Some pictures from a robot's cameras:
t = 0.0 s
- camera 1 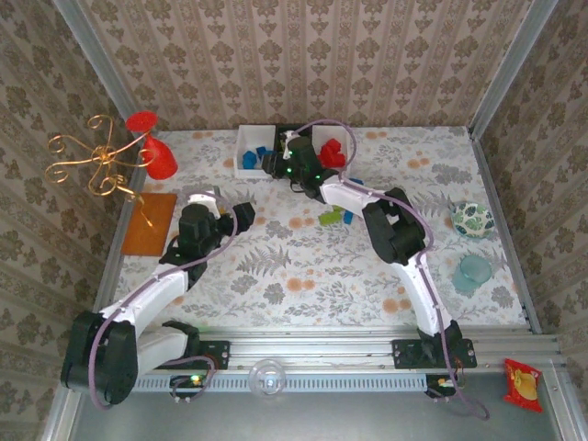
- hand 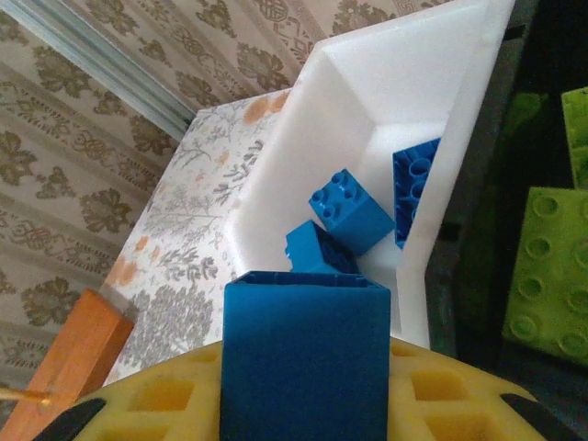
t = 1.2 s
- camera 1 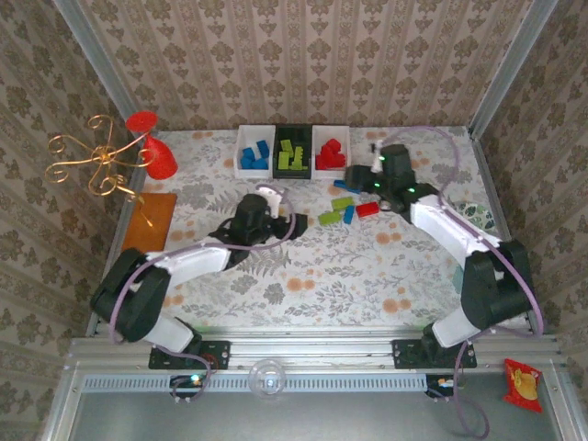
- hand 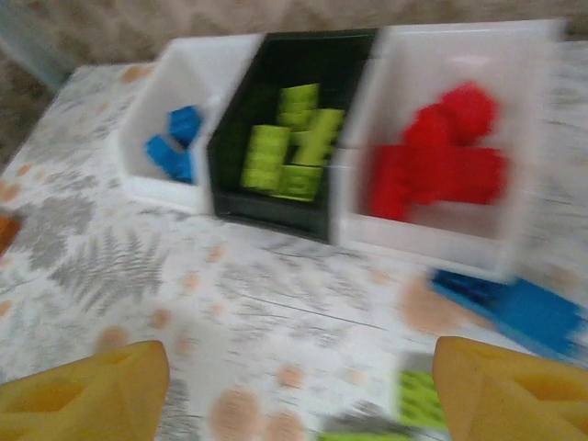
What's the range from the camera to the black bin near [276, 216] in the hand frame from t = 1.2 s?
Approximately 11.9 in.
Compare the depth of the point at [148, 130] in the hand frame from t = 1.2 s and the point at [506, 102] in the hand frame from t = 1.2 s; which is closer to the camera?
The point at [506, 102] in the hand frame from t = 1.2 s is closest.
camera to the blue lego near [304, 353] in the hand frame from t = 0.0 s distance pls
2.6 in from the camera.
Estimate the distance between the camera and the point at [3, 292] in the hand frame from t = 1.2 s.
Its depth is about 16.5 in.
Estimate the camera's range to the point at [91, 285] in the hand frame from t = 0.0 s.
About 20.3 in.
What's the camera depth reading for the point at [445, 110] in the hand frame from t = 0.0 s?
Estimated at 8.9 in.
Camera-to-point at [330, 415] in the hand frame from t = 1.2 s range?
That's 10.0 in.
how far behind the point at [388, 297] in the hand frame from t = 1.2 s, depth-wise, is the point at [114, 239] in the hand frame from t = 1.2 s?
Estimated 4.8 in.
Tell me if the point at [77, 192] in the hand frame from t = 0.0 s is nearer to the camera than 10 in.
No.
